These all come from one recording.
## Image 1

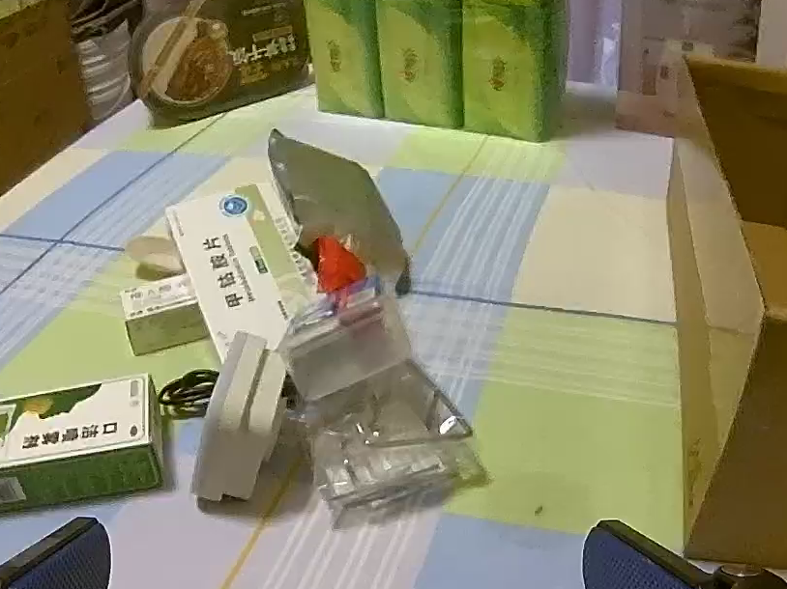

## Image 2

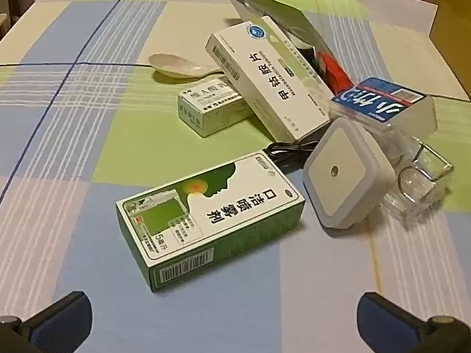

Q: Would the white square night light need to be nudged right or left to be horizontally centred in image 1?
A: Right
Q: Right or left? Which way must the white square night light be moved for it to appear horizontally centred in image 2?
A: Left
